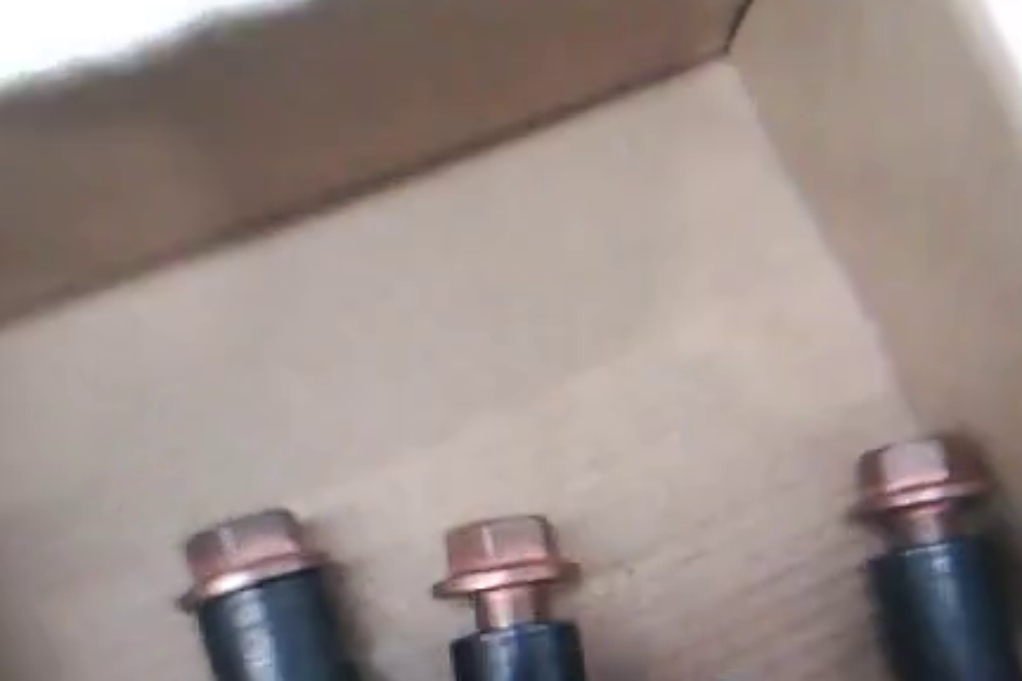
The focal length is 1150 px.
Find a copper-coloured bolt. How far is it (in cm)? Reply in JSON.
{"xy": [251, 549], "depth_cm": 14.2}
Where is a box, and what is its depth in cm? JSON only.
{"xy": [604, 230], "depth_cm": 17.4}
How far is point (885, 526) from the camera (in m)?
0.158
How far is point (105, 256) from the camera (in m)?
0.156
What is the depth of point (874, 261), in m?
0.164
